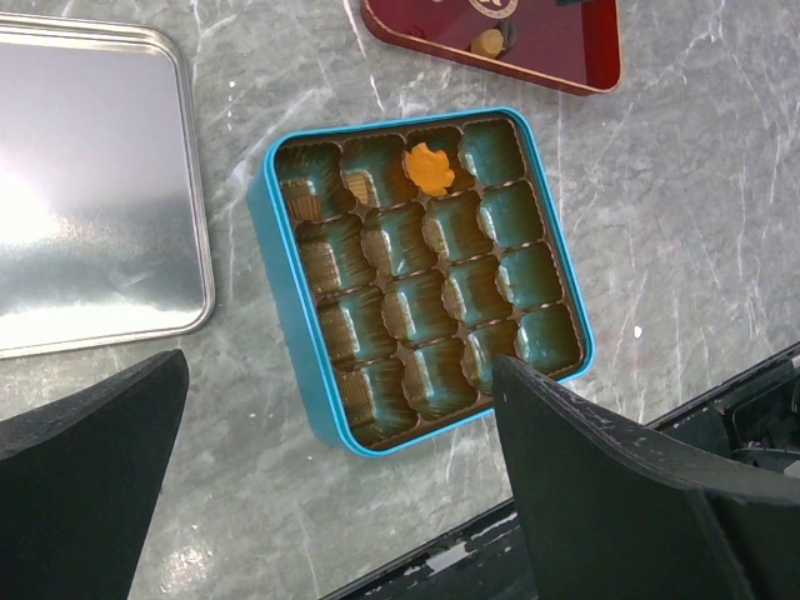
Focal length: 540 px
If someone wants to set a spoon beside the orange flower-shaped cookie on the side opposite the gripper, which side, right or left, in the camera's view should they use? right
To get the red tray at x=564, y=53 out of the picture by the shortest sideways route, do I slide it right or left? right
